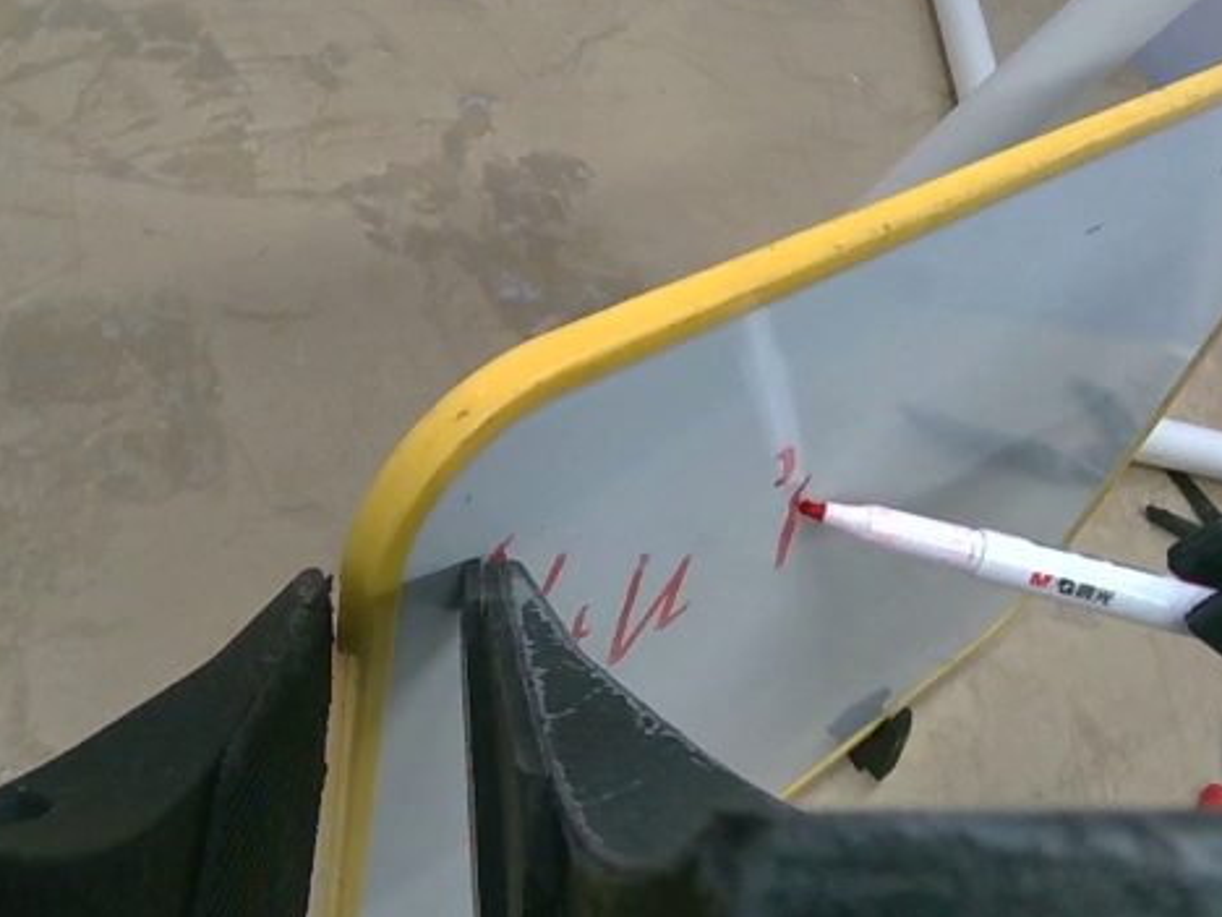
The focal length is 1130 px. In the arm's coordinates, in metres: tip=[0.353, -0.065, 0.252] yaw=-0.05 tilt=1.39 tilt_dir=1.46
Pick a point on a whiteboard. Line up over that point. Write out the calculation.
Whiteboard: at (930, 361)
Spot straight below the gripper: (414, 581)
Offset right in the picture ~ 0.105 m
Offset up in the picture ~ 0.062 m
Picture right, in the arm's axes = (cos(yaw), sin(yaw)) = (cos(-0.05), sin(-0.05)) = (0.999, -0.050)
Picture up, in the arm's axes = (-sin(yaw), cos(yaw)) = (0.050, 0.999)
Move = offset right * picture right + offset up * picture up = 0.105 * (0.999, -0.050) + 0.062 * (0.050, 0.999) = (0.108, 0.057) m
Goal = tip + move = (0.353, -0.065) + (0.108, 0.057) = (0.461, -0.008) m
Length of the move = sqrt(0.108**2 + 0.057**2) = 0.122 m
Lined up before moving (within 0.02 m)? 0.122 >= 0.02, so no
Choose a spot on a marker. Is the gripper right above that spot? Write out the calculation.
Marker: at (1144, 596)
Spot straight below the gripper: (414, 581)
Offset right in the picture ~ 0.143 m
Offset up in the picture ~ 0.019 m
Picture right, in the arm's axes = (cos(yaw), sin(yaw)) = (cos(-0.05), sin(-0.05)) = (0.999, -0.050)
Picture up, in the arm's axes = (-sin(yaw), cos(yaw)) = (0.050, 0.999)
Move = offset right * picture right + offset up * picture up = 0.143 * (0.999, -0.050) + 0.019 * (0.050, 0.999) = (0.144, 0.012) m
Goal = tip + move = (0.353, -0.065) + (0.144, 0.012) = (0.497, -0.053) m
Length of the move = sqrt(0.144**2 + 0.012**2) = 0.144 m
Lined up (within 0.02 m)? 0.144 >= 0.02, so no
